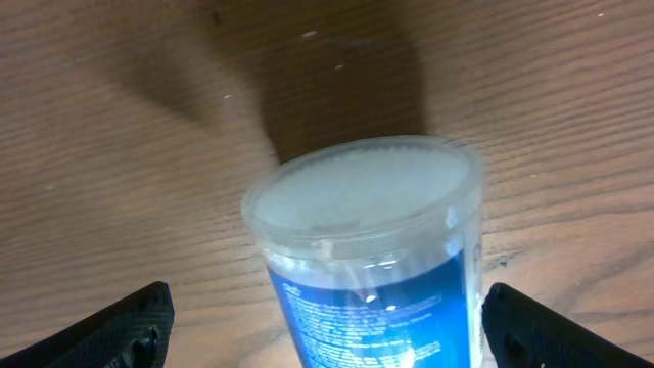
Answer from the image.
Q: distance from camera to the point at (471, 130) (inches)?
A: 5.8 in
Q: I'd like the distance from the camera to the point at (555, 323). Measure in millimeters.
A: 69 mm
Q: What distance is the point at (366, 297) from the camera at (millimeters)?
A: 100 mm
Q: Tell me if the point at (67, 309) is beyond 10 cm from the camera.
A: Yes
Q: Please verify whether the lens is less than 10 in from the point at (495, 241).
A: Yes
